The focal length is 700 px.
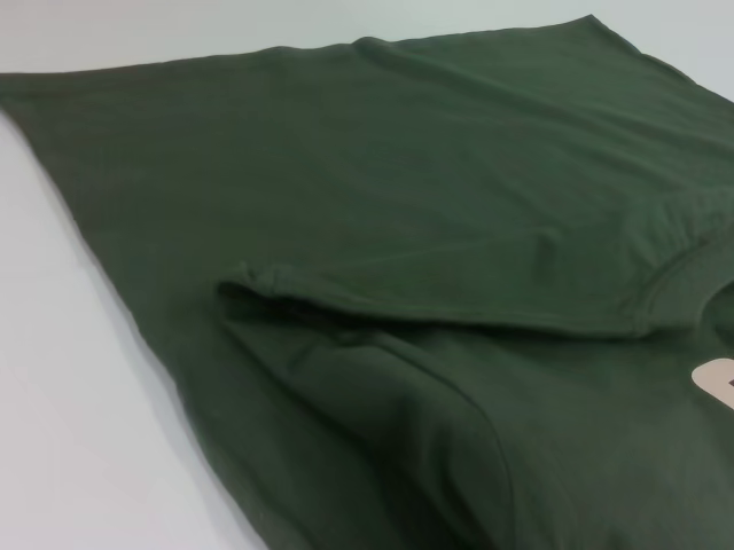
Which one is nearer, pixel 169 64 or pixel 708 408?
pixel 708 408

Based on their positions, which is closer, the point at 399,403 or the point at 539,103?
the point at 399,403

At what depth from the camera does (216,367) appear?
0.262 meters

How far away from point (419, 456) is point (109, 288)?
0.143m

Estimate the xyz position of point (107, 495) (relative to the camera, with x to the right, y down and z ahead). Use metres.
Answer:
(-0.078, 0.067, 0.217)

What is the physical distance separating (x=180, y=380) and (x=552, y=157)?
0.285m

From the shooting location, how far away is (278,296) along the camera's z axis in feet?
0.958

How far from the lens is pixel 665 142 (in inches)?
19.00

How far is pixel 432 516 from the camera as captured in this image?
229 millimetres

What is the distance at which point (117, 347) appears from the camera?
26.3 centimetres

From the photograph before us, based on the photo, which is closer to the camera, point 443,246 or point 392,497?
point 392,497

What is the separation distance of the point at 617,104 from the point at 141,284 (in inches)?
15.09

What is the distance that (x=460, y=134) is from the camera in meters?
0.443

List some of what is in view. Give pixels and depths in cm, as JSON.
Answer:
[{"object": "shirt", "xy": [401, 195], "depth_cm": 37.7}]

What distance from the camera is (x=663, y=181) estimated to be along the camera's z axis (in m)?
0.438

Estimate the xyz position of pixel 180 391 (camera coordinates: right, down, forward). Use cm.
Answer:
(-6.4, 4.0, 25.1)

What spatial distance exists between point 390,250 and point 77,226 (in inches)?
5.62

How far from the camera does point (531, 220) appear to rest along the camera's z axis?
1.240ft
